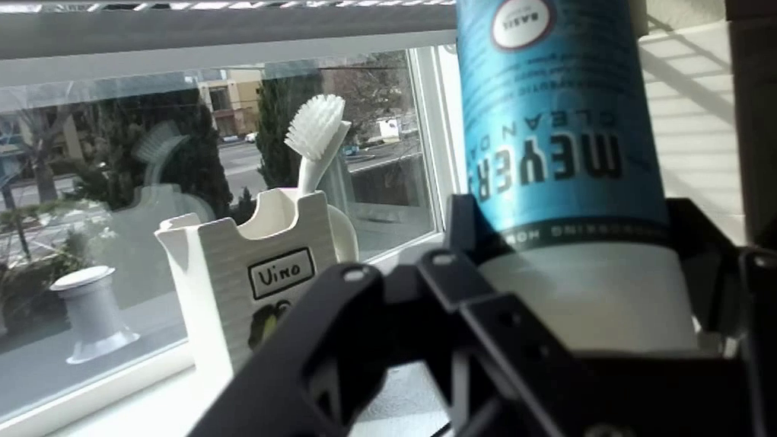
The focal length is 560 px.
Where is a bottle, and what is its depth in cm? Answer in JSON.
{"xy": [562, 165], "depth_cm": 13.9}
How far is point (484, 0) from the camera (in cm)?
16.4
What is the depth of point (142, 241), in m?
0.694
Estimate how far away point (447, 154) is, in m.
0.859
